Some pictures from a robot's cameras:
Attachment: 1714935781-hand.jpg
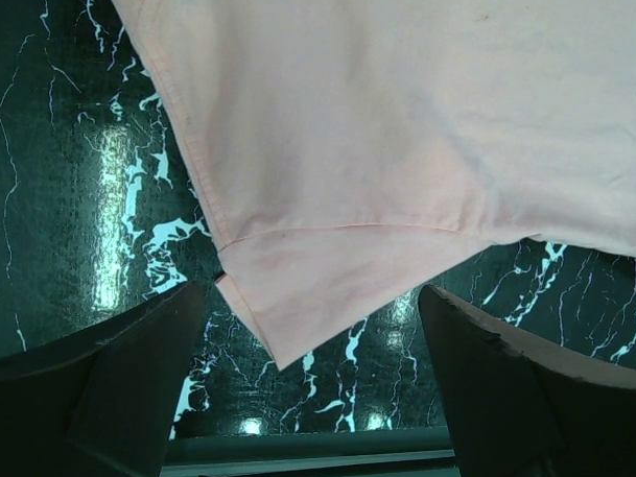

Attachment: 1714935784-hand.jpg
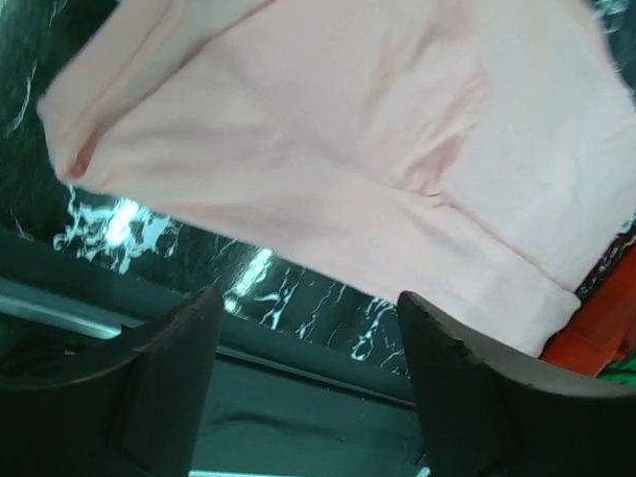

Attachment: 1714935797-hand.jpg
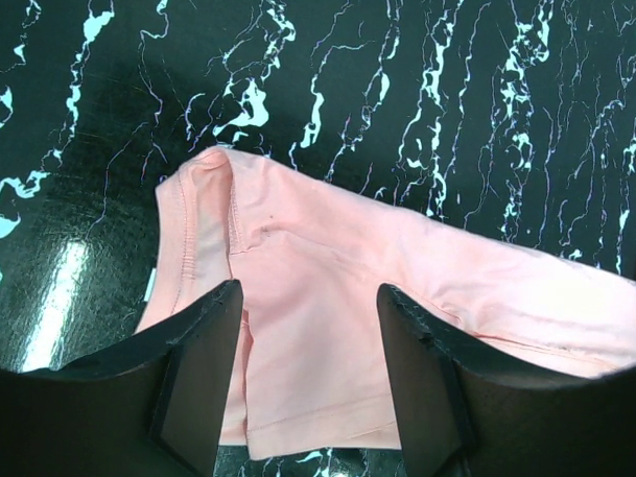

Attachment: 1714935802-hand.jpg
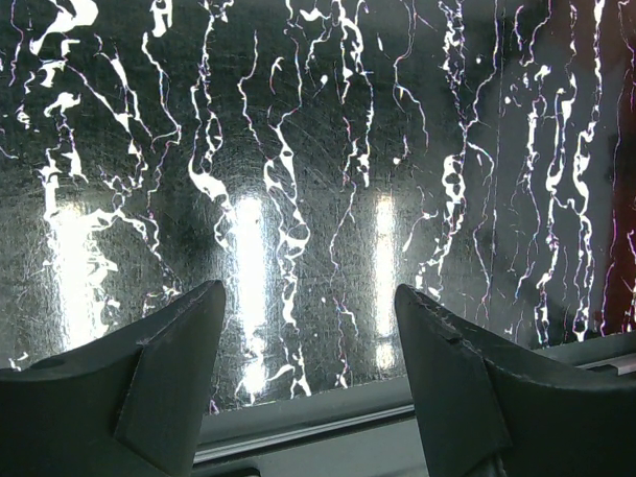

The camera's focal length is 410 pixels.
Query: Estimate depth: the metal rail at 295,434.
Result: 34.1 centimetres.
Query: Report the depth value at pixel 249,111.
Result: 29.8 centimetres.
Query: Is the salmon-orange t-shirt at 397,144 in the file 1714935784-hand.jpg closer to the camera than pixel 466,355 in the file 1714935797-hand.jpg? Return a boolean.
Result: False
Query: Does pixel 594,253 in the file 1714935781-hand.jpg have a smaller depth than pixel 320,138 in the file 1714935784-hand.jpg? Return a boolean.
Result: False
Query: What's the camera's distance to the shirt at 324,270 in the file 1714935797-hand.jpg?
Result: 33.9 centimetres.
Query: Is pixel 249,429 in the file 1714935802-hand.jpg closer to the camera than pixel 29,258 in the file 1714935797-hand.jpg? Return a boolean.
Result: False
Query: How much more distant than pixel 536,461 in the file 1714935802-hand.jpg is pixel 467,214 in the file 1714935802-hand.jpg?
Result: 32.0 centimetres.
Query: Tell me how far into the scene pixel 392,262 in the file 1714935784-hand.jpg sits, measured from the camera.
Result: 39.1 centimetres.
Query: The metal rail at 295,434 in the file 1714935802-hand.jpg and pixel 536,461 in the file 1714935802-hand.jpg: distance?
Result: 31.3 centimetres.
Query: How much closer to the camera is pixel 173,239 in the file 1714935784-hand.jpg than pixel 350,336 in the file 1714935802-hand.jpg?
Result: 6.8 centimetres.
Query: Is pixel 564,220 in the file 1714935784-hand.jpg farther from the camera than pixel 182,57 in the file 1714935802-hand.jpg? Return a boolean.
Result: True
